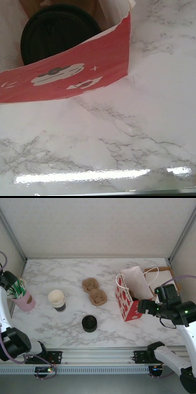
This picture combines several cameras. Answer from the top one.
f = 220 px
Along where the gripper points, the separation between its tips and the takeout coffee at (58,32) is 14.6 centimeters.
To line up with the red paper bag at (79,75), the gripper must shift left.
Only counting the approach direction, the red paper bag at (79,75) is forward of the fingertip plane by 9.5 centimeters.
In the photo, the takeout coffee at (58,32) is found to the left of the gripper.
